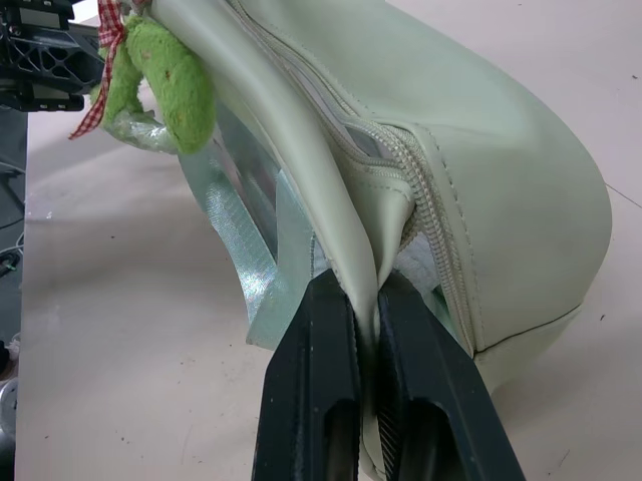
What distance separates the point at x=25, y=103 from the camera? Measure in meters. 0.216 meters
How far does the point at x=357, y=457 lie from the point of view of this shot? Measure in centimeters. 6.2 centimeters
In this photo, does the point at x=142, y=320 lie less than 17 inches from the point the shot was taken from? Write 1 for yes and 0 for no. 1
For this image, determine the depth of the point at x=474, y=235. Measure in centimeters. 8.6 centimeters
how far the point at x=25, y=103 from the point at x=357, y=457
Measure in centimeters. 25.2 centimeters
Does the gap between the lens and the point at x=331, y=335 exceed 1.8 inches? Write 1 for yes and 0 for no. 1
